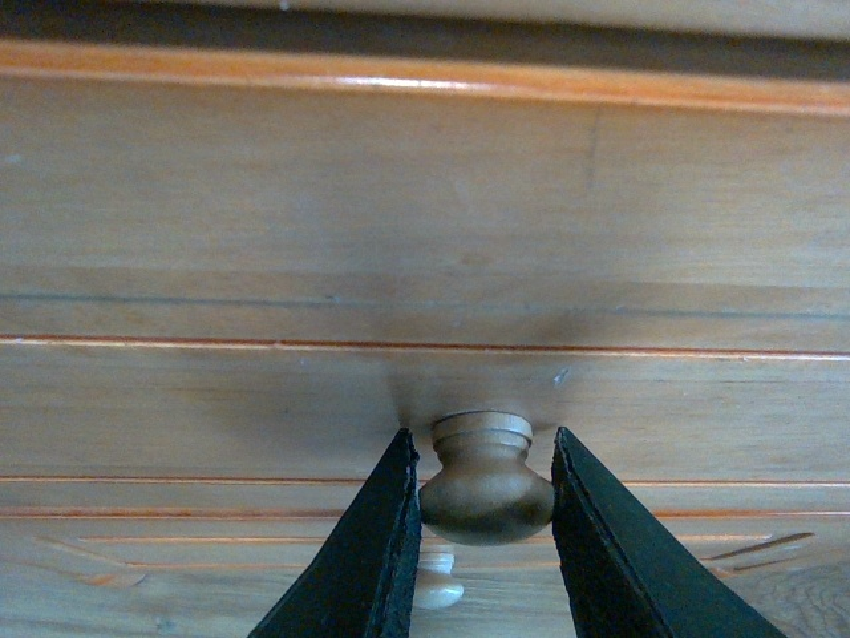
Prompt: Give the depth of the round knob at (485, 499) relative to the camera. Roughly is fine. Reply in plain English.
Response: The image puts the round knob at (485, 499) at a depth of 8 centimeters.

